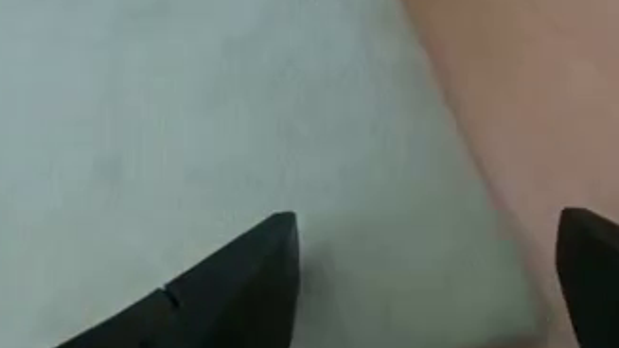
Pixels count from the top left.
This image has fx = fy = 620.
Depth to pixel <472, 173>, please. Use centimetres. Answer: Estimated at 12.0 cm.
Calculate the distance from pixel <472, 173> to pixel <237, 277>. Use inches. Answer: They're about 2.3 in apart.
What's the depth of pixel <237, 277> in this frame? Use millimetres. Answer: I'd say 80 mm.
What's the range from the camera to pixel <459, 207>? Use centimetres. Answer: 11.8 cm.
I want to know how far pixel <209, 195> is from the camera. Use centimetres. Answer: Looks like 15.2 cm.
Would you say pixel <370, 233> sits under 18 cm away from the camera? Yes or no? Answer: yes
